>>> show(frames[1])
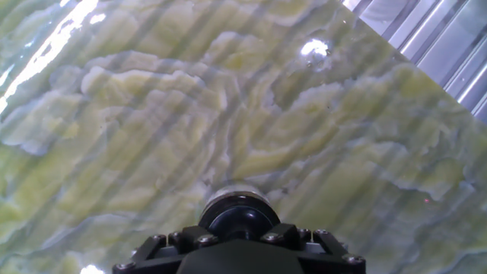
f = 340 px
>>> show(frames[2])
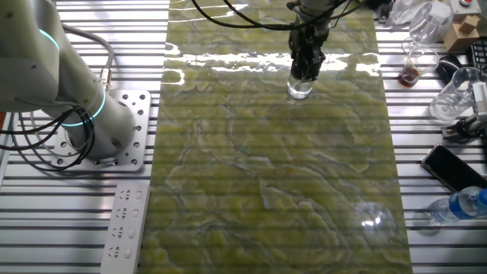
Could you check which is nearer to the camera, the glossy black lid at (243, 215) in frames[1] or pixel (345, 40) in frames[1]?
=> The glossy black lid at (243, 215) in frames[1]
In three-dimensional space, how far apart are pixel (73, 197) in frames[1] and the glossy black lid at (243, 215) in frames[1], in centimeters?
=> 21.6 cm
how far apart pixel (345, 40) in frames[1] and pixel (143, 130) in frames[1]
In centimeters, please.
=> 22.8 cm
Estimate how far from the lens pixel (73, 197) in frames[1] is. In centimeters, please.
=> 34.5 cm
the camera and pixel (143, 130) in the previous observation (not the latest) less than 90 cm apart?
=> Yes
